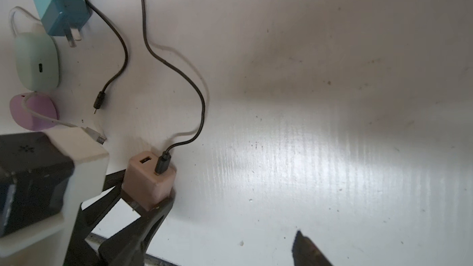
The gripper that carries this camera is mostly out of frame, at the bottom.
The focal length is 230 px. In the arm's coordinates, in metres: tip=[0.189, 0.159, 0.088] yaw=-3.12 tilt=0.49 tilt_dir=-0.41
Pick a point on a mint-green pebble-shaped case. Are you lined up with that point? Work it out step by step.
Mint-green pebble-shaped case: at (38, 66)
Going straight down, the gripper lands at: (267, 167)
Gap right in the picture ≈ -0.246 m
Gap up in the picture ≈ 0.064 m
Picture right, in the arm's axes = (cos(yaw), sin(yaw)) = (cos(-3.12), sin(-3.12)) = (-1.000, -0.022)
Picture up, in the arm's axes = (-sin(yaw), cos(yaw)) = (0.022, -1.000)
Move = gap right × picture right + gap up × picture up = -0.246 × (-1.000, -0.022) + 0.064 × (0.022, -1.000) = (0.247, -0.059) m
Goal = tip + move = (0.189, 0.159) + (0.247, -0.059) = (0.436, 0.100) m
Length of the move = √(0.247² + (-0.059)²) = 0.254 m
Lined up (within 0.02 m)? 0.254 ≥ 0.02, so no
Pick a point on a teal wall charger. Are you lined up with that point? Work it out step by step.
Teal wall charger: at (58, 0)
Going straight down, the gripper lands at: (267, 167)
Gap right in the picture ≈ -0.181 m
Gap up in the picture ≈ 0.118 m
Picture right, in the arm's axes = (cos(yaw), sin(yaw)) = (cos(-3.12), sin(-3.12)) = (-1.000, -0.022)
Picture up, in the arm's axes = (-sin(yaw), cos(yaw)) = (0.022, -1.000)
Move = gap right × picture right + gap up × picture up = -0.181 × (-1.000, -0.022) + 0.118 × (0.022, -1.000) = (0.184, -0.114) m
Goal = tip + move = (0.189, 0.159) + (0.184, -0.114) = (0.373, 0.045) m
Length of the move = √(0.184² + (-0.114)²) = 0.216 m
Lined up (within 0.02 m)? 0.216 ≥ 0.02, so no
